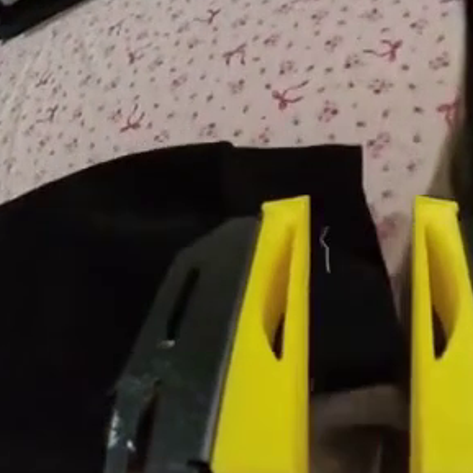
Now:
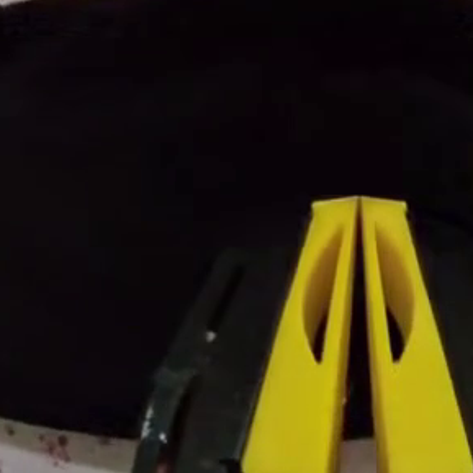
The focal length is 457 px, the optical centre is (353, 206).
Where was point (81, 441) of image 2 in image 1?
out of view
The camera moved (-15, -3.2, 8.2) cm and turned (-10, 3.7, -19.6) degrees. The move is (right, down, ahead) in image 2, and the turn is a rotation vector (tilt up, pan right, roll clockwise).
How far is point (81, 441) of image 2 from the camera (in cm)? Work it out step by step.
Same point in image 1: out of view, so can't triangulate
Estimated depth ≈ 18.4 cm
